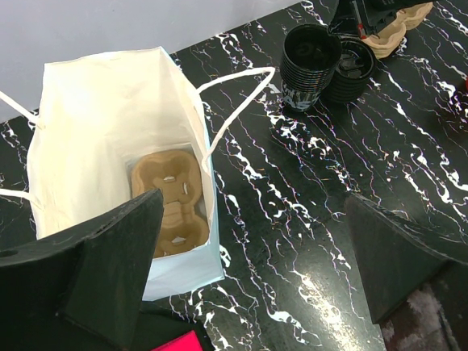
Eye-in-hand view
Measured end to end, the black cup seen at <311, 56> is approximately 6.0 inches.
The width of the black cup seen at <311, 56> is 3.2 inches.
Checking the black cup seen at <311, 56> against the white bag seen at <115, 108>, the farther from the camera turns out to be the black cup.
Seen from the camera, the brown pulp cup carrier seen at <171, 171> lies at a depth of 20.5 inches.
